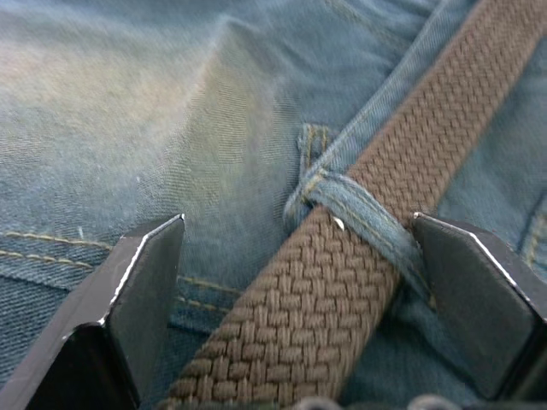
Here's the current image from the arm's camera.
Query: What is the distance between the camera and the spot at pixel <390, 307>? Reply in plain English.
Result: From where the picture was taken, the spot at pixel <390, 307> is about 9.0 centimetres away.
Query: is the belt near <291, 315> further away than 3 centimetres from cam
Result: yep
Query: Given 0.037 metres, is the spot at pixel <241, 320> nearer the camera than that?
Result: nope
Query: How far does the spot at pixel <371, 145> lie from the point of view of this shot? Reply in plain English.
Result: The spot at pixel <371, 145> lies at roughly 10.9 centimetres from the camera.
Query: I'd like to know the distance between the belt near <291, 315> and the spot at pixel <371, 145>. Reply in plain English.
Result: From the belt near <291, 315> to the spot at pixel <371, 145> it is 6.2 centimetres.
